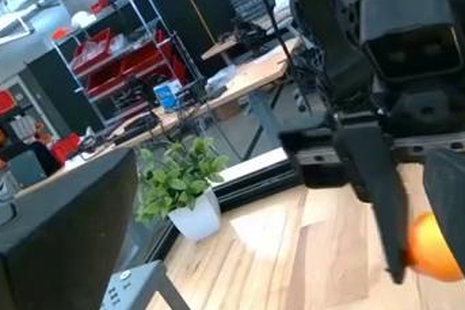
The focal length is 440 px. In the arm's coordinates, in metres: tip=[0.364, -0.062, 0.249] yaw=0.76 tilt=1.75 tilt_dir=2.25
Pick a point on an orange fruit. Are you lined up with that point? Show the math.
Orange fruit: pixel (431, 259)
Where the gripper would land, going straight down: below the picture
Gap right in the picture ≈ 0.037 m
Gap up in the picture ≈ 0.063 m
Picture right, in the arm's axes = (cos(yaw), sin(yaw)) = (cos(0.76), sin(0.76)) = (0.725, 0.689)
Picture up, in the arm's axes = (-sin(yaw), cos(yaw)) = (-0.689, 0.725)
Move = gap right × picture right + gap up × picture up = 0.037 × (0.725, 0.689) + 0.063 × (-0.689, 0.725) = (-0.017, 0.071) m
Target = tip + move = (0.364, -0.062) + (-0.017, 0.071) = (0.347, 0.009) m
Length of the move = √((-0.017)² + 0.071²) = 0.073 m
Lined up (within 0.02 m)? 0.073 ≥ 0.02, so no
